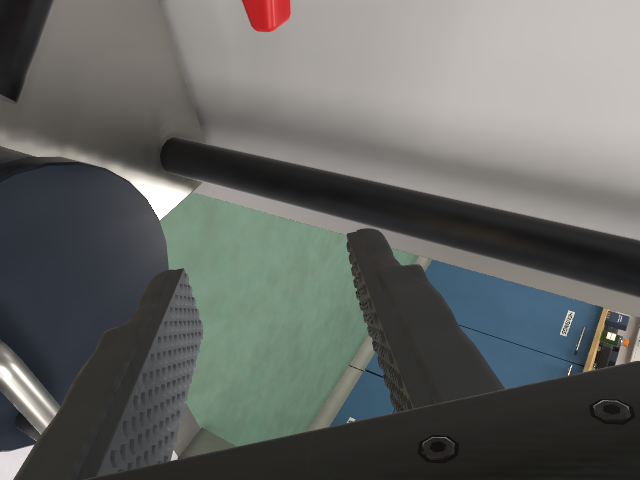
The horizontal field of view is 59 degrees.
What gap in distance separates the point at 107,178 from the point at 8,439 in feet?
0.423

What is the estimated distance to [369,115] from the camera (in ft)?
1.510

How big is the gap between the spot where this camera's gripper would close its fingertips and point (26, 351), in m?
0.144

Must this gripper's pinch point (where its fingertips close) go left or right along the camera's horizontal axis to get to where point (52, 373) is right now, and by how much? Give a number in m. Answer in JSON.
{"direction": "left", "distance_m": 0.114}

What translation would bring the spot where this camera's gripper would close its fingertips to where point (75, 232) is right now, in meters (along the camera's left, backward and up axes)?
(0.099, -0.080, 0.018)

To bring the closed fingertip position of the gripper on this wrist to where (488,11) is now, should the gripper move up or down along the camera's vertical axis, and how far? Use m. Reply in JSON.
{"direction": "up", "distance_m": 0.158}

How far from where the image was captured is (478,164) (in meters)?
0.435

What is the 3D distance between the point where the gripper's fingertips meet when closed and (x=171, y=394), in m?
0.055

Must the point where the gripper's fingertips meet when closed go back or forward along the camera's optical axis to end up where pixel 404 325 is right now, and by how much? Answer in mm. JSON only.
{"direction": "back", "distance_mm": 68}

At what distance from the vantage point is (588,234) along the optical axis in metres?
0.364

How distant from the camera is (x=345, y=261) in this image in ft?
7.388

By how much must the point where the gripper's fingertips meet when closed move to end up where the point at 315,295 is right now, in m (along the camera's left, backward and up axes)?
(0.002, -1.922, -0.192)

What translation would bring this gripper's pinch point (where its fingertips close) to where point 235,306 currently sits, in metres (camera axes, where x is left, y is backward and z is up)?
(0.236, -1.505, -0.184)

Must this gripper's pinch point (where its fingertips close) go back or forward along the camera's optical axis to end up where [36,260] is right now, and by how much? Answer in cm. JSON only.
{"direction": "forward", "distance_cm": 6.7}

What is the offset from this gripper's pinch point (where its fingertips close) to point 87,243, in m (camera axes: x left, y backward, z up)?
(0.096, -0.088, 0.013)

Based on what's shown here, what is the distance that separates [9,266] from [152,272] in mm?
83

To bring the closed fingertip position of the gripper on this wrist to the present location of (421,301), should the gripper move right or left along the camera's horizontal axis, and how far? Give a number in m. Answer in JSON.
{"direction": "right", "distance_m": 0.037}

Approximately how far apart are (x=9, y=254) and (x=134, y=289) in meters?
0.076

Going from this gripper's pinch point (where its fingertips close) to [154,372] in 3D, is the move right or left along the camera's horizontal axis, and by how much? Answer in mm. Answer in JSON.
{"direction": "left", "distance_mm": 22}

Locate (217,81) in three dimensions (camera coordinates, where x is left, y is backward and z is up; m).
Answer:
(0.096, -0.530, 0.148)
